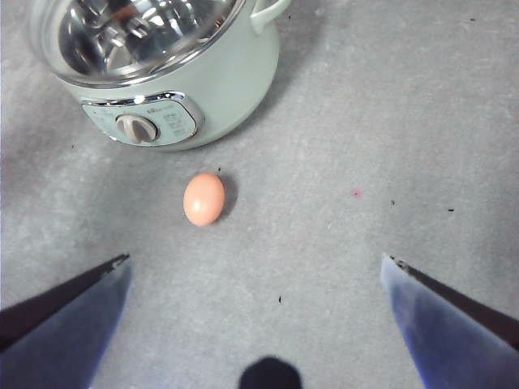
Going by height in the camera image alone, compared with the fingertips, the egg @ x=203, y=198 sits higher.
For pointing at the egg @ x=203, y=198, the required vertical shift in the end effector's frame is down.
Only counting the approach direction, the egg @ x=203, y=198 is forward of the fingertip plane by 0.233 metres.
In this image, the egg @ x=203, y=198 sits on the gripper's left.
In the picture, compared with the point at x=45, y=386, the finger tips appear higher.
